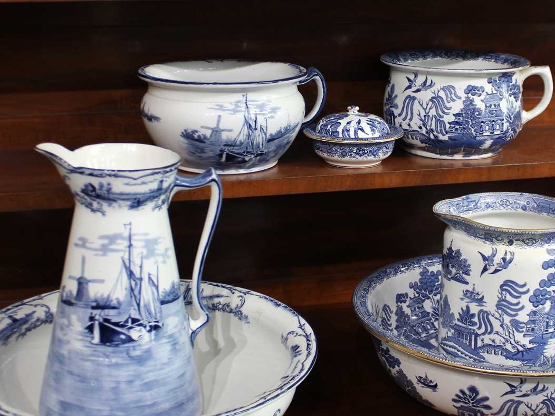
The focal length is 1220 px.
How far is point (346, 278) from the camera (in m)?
2.107
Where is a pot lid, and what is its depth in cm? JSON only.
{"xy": [352, 125], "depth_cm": 170.5}
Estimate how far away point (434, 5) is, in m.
1.947
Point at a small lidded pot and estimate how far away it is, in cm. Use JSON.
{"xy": [353, 138], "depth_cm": 169.2}
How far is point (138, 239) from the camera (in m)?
1.463
